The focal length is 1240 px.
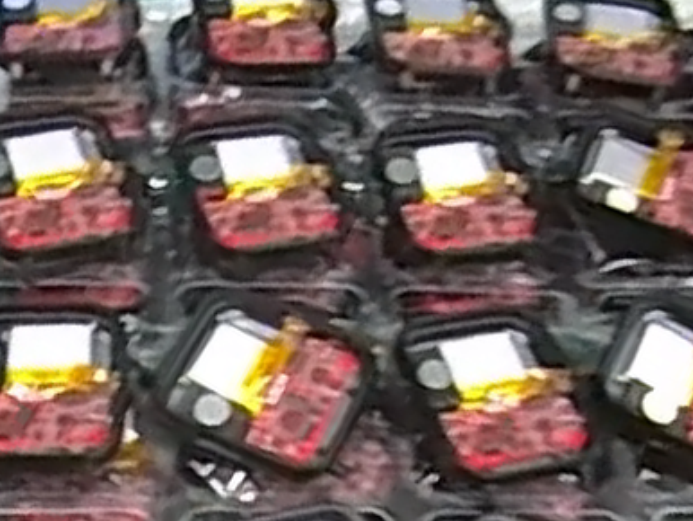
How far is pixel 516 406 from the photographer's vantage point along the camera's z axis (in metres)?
0.28

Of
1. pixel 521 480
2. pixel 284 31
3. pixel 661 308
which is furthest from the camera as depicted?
pixel 284 31

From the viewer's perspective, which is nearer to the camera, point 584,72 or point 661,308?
point 661,308

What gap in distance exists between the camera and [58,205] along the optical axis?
285mm

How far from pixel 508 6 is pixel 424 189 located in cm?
7.6

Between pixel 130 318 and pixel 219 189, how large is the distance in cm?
3.8

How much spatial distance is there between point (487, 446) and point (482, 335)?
1.20 inches

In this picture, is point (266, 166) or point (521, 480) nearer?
point (521, 480)

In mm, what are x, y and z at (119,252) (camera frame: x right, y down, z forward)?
(-53, -2, 286)

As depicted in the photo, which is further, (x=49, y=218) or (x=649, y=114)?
(x=649, y=114)

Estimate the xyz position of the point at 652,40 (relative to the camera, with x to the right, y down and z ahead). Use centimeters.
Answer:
(8.5, -6.1, 35.2)

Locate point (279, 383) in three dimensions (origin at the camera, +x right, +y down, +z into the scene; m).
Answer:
(-0.015, 0.027, 0.272)

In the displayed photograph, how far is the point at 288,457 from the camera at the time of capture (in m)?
0.26

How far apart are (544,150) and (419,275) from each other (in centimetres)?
5.3

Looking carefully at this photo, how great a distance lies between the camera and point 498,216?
305mm

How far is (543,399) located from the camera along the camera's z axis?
0.28 metres

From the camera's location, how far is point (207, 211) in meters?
0.29

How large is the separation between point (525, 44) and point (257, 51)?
0.07 metres

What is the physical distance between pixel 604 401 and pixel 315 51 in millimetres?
121

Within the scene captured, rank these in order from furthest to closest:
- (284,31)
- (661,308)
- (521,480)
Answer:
(284,31)
(661,308)
(521,480)

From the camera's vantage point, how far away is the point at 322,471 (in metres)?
0.26

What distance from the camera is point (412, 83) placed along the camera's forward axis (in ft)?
1.08

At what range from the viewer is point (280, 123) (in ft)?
1.03
